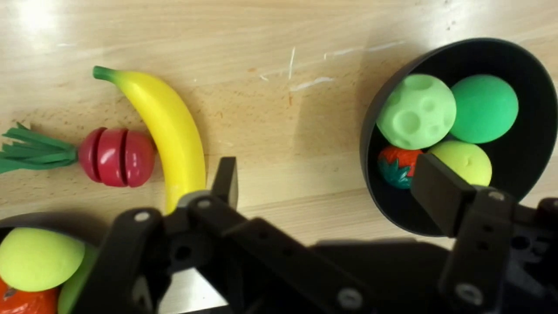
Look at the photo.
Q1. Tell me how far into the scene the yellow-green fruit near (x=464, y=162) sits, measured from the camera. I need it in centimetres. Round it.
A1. 28 cm

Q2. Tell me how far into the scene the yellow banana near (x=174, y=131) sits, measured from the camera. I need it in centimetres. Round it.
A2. 26 cm

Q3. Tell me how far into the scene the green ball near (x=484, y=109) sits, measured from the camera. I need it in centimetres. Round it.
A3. 27 cm

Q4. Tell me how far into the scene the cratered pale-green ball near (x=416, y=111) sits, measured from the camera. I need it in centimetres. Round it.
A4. 26 cm

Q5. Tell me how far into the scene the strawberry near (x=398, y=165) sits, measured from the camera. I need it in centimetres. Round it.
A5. 29 cm

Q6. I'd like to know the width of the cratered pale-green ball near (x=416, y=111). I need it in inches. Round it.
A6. 2 in

